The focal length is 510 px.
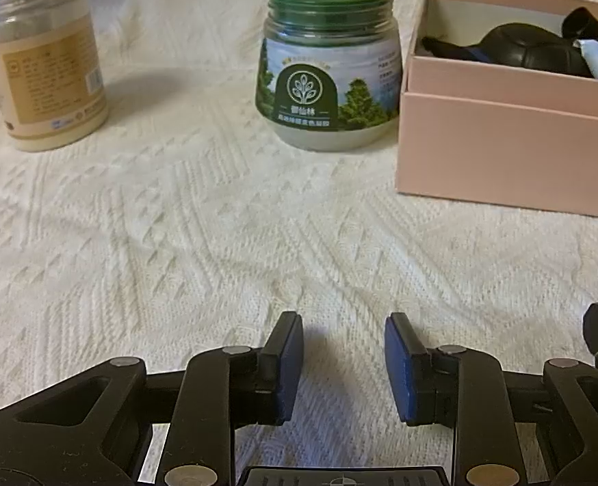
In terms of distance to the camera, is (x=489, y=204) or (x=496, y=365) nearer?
(x=496, y=365)

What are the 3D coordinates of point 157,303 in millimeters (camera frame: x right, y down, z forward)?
(-49, 21, 172)

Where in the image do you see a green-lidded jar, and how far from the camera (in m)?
[330, 75], 0.234 m

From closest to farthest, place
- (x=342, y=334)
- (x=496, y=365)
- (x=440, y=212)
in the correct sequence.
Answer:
(x=496, y=365)
(x=342, y=334)
(x=440, y=212)

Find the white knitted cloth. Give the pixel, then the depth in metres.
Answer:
(133, 247), 0.196 metres

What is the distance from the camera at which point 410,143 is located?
21.3 centimetres

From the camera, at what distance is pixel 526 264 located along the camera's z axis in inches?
7.30

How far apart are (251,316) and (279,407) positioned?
2.76 inches

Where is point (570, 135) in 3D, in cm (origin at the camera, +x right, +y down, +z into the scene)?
(11.5, -4.5, 19.3)

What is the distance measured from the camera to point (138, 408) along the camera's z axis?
0.086 m

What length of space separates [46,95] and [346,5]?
16.4cm

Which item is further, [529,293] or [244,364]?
[529,293]

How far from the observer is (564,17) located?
1.061 feet

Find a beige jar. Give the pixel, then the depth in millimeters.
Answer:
[42, 70], 237 millimeters

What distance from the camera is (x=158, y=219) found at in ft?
0.691

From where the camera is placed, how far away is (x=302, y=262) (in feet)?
0.619

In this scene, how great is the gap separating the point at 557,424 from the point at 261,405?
0.182 ft

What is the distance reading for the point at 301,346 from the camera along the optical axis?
0.462 feet

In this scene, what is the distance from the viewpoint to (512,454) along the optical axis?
6.5cm

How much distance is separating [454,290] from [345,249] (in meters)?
0.044

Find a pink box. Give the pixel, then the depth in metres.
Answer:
(586,171), 0.200 metres
